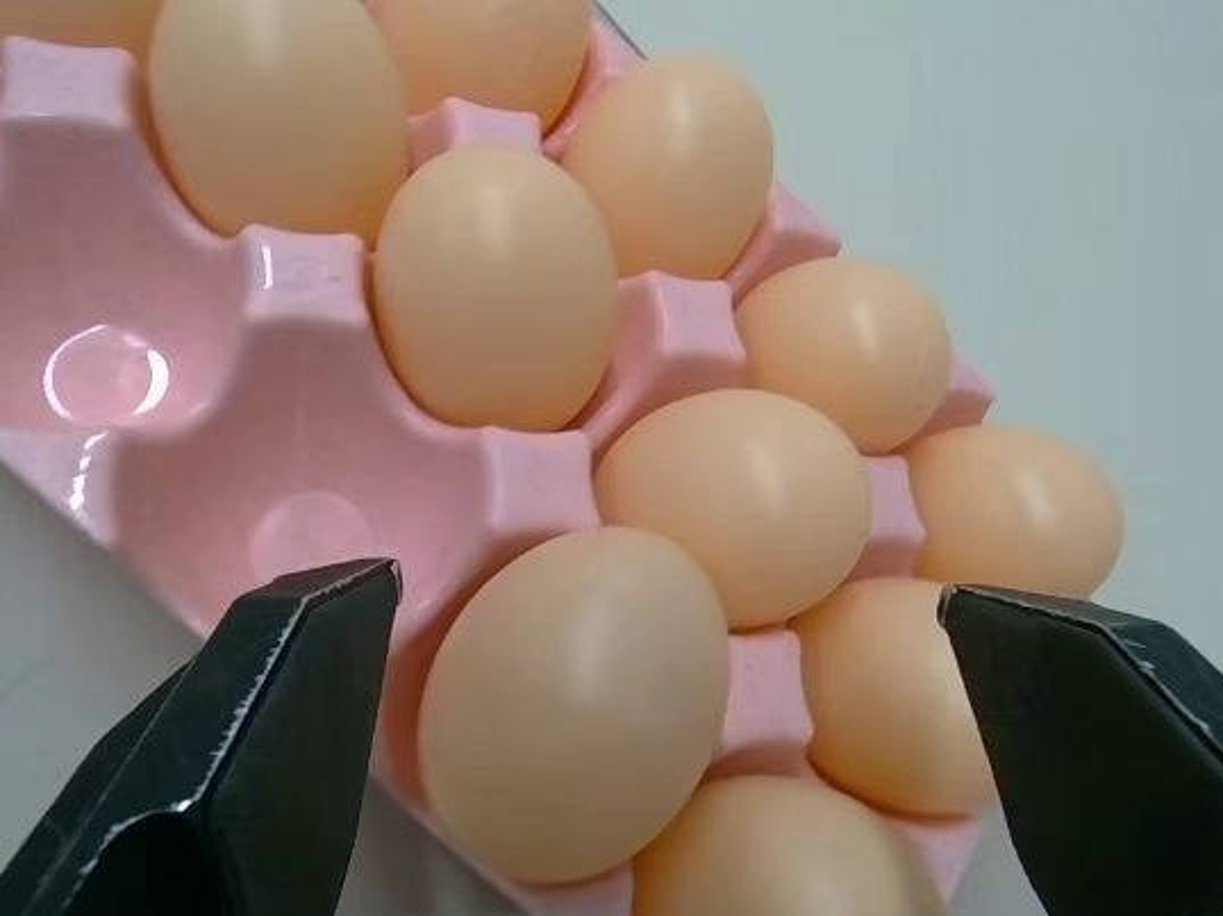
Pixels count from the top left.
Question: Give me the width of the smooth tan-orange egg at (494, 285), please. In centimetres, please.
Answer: 3.7 centimetres

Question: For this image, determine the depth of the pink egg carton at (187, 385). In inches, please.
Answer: 5.5 inches

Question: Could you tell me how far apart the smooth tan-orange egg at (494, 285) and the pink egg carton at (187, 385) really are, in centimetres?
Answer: 5.2 centimetres

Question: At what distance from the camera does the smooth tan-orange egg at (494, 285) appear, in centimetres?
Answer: 13.1 centimetres

